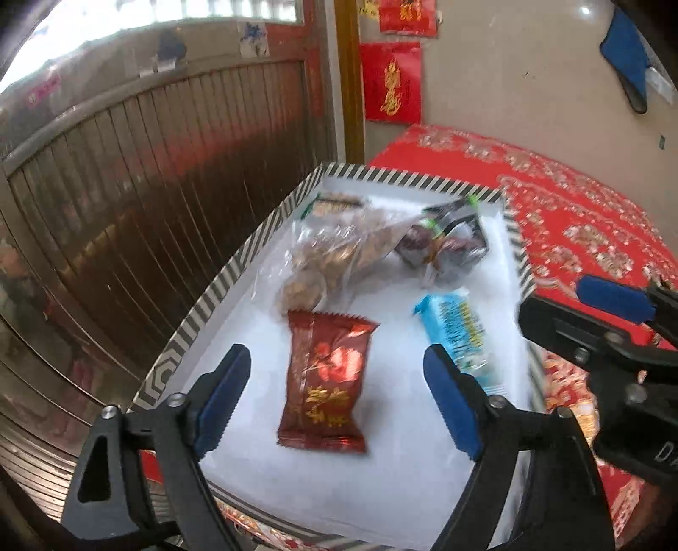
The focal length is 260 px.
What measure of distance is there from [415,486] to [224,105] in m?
0.503

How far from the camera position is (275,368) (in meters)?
0.159

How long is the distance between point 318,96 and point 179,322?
0.594m

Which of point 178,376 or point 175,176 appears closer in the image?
point 178,376

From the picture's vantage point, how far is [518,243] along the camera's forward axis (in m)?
0.186

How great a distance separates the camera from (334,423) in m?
0.116

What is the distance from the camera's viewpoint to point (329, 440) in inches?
4.70

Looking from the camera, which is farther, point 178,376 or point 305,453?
point 178,376

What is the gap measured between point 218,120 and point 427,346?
421mm

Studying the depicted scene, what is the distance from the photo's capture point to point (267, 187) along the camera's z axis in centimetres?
49.5

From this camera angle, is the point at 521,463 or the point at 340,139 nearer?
the point at 521,463

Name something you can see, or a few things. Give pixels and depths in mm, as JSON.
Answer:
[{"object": "dark red snack packet", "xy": [326, 382], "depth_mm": 124}, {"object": "white box lid", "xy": [237, 263], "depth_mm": 189}, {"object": "ribbed metal door", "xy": [148, 191], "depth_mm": 269}]

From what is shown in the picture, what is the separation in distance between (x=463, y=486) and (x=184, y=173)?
45.2 centimetres

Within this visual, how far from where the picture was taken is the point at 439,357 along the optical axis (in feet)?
0.319

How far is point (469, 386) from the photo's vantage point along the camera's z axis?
76mm

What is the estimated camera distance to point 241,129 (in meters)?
0.380

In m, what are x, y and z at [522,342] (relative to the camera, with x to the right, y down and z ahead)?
(0.130, 0.044, 0.143)

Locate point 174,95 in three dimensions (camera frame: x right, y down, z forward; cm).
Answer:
(-22.0, -25.3, 23.8)
